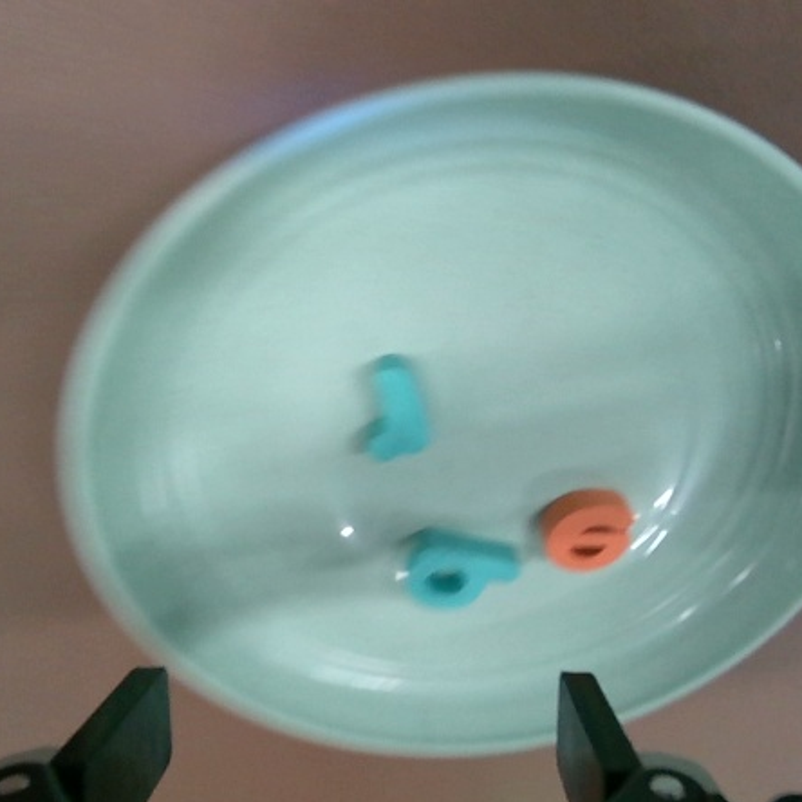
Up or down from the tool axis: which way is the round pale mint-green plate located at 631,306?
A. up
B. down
A. up

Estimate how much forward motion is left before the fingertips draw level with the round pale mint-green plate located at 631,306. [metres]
0.013 m

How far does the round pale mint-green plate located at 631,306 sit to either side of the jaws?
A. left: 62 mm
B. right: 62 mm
B. right: 62 mm

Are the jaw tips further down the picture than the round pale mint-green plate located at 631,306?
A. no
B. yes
B. yes

